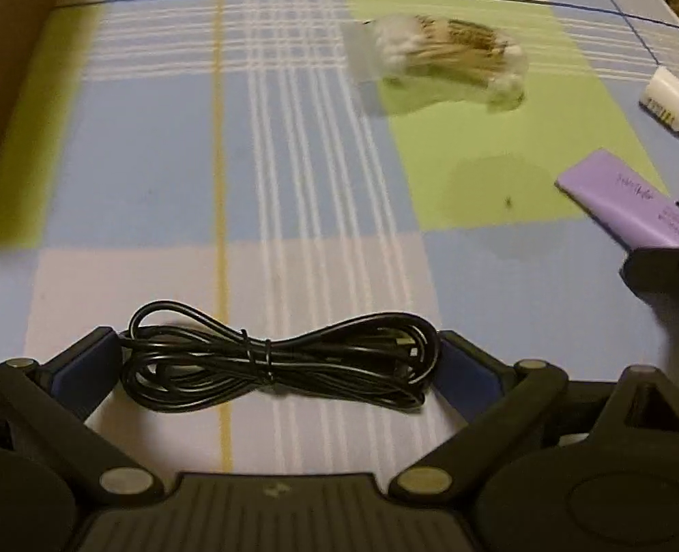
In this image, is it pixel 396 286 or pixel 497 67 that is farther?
pixel 497 67

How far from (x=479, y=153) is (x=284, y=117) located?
0.286ft

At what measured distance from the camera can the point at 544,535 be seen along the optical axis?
53 millimetres

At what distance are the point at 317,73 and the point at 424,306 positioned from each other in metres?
0.123

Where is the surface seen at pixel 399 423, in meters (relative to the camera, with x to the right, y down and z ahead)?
(0.019, 0.046, 0.152)

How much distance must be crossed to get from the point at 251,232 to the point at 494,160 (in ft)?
0.364

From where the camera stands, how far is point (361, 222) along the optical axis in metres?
0.189

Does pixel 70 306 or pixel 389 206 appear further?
pixel 389 206

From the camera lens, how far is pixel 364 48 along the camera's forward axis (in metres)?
0.239

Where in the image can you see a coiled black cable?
(276,359)

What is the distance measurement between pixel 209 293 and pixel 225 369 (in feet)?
0.111

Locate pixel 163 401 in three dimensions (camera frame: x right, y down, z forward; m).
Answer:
(-0.051, 0.038, 0.141)

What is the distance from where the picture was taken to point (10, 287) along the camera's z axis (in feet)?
0.509

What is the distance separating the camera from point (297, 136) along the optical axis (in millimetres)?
206

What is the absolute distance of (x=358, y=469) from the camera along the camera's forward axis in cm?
14.6

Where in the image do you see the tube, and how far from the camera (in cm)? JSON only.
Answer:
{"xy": [610, 188], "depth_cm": 20.0}

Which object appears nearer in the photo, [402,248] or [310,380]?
[310,380]

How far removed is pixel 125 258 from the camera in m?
0.169

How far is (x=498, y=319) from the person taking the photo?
17.6 cm
